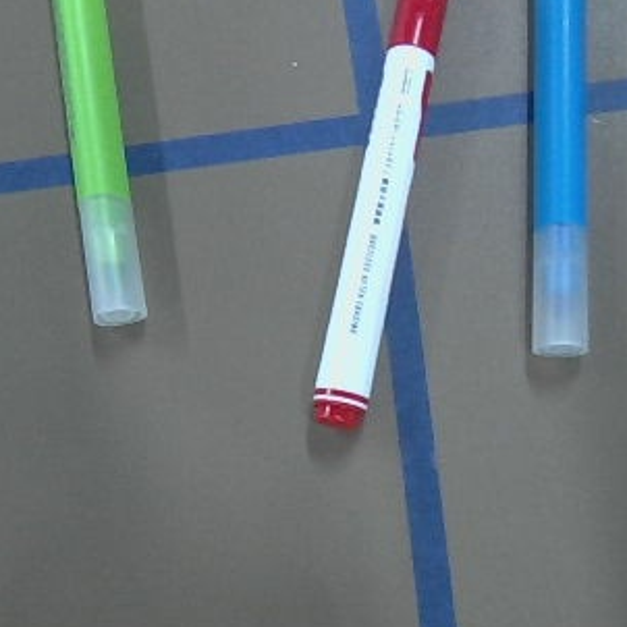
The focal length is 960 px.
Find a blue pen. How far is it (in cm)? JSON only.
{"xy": [553, 169], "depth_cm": 27.4}
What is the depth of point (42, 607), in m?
0.27
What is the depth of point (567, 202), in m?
0.27
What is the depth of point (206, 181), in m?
0.29
